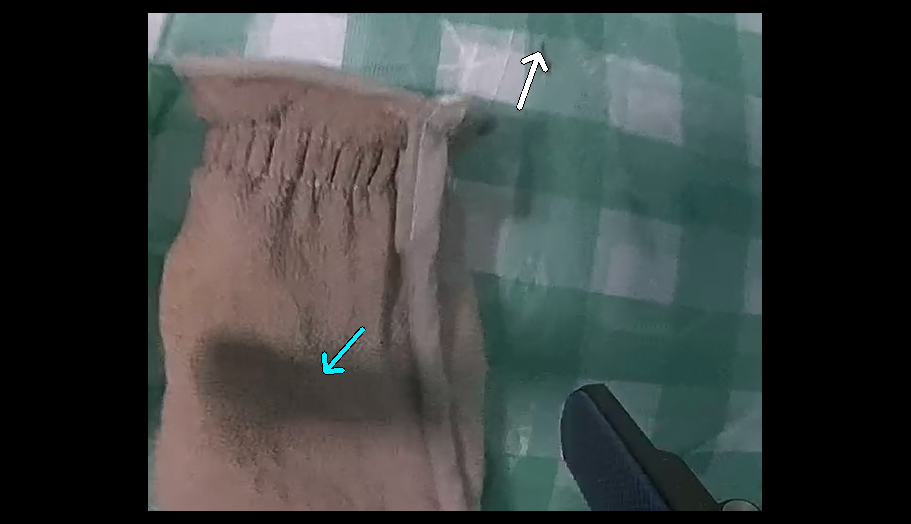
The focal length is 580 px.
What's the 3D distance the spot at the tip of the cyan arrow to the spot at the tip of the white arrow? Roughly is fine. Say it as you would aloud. Six inches.
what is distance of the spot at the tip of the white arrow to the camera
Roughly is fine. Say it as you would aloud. Eight inches.
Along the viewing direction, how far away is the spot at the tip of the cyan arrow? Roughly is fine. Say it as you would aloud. Six inches.
